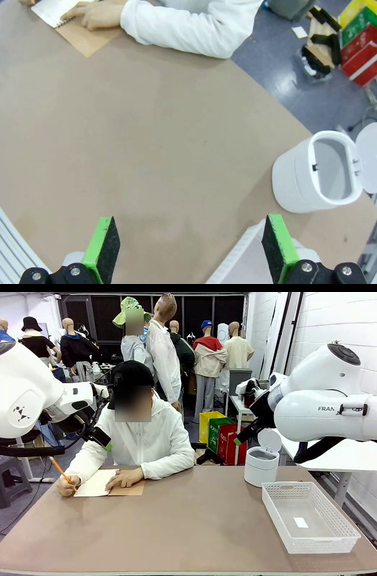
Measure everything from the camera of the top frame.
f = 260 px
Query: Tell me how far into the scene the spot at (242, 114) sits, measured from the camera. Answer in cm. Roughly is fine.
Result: 56 cm
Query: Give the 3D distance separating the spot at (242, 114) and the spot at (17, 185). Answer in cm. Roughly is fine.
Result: 49 cm
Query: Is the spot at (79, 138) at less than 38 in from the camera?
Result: yep
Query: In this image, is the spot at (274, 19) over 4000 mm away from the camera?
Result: nope
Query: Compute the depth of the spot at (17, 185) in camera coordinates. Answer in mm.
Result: 426 mm
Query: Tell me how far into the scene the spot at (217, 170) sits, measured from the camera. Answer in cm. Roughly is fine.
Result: 51 cm
